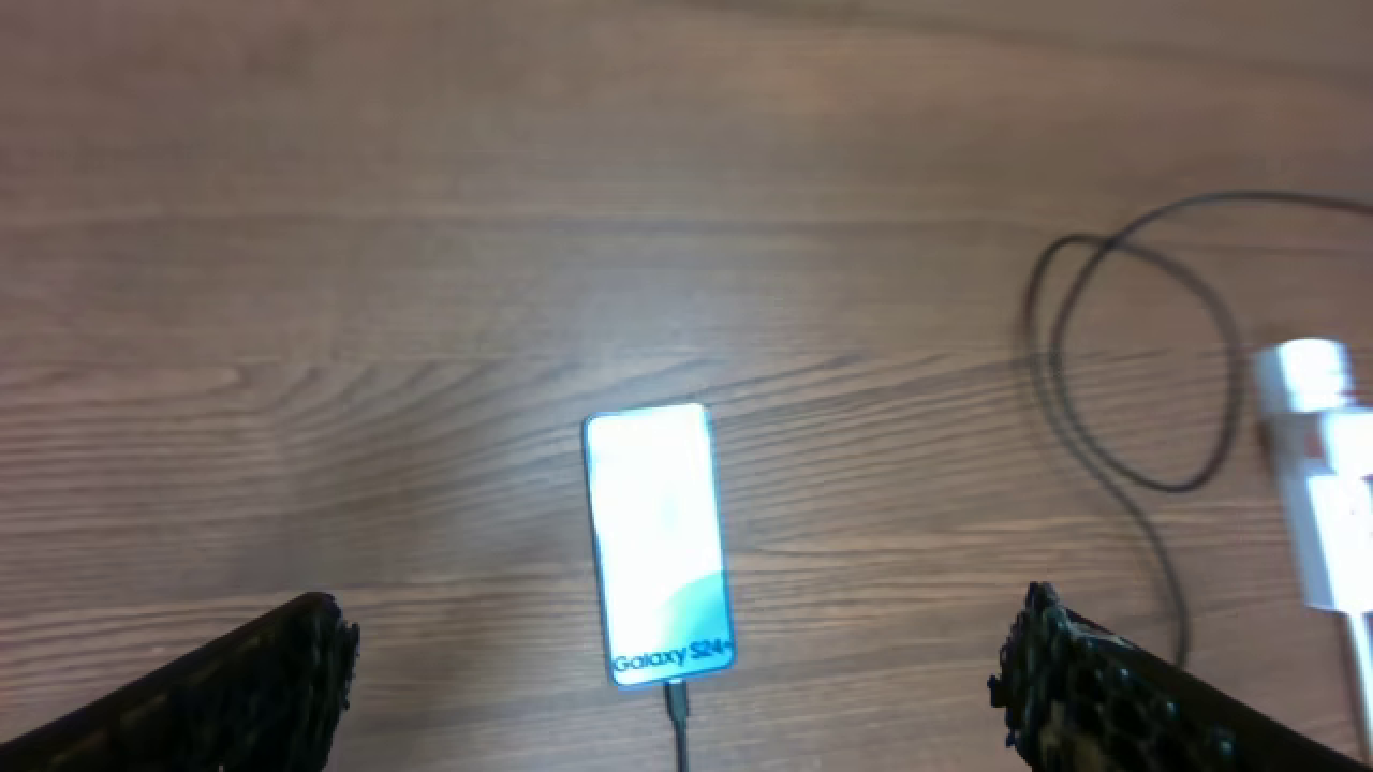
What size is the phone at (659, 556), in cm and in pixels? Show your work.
Physical size ≈ 15.7 cm
Opposite edges: (643, 410), (674, 679)
Size in the image = √((674 - 643)² + (679 - 410)²) = 271 px
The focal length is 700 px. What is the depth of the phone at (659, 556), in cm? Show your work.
Depth = focal length × physical size / size in the image = 700 × 15.7 / 271 = 40.6 cm
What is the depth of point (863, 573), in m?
0.45
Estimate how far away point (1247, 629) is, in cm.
51.8
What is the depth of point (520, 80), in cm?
44.2
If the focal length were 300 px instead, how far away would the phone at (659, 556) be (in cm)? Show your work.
Depth = focal length × physical size / size in the image = 300 × 15.7 / 271 = 17.4 cm
